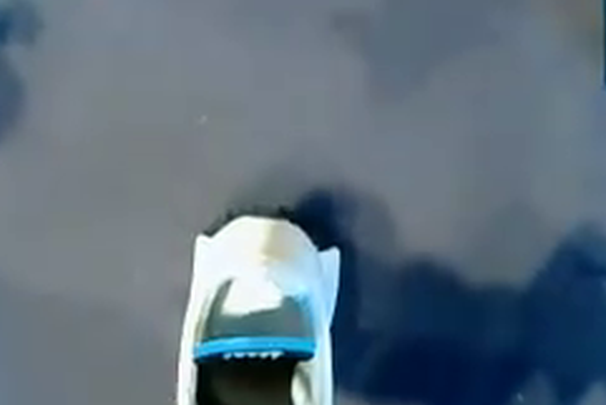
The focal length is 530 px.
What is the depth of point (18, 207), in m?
0.36
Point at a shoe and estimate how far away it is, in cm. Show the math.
Position in the image: (262, 300)
Endpoints: (181, 333), (327, 337)
Size in pixels = √((327 − 181)² + (337 − 333)²) = 146 px
Real size ≈ 7.4 cm
Depth = focal length × real size / size in pixels = 530 × 7.4 / 146 = 26.9 cm
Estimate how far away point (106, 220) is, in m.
0.35
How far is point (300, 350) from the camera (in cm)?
24.3
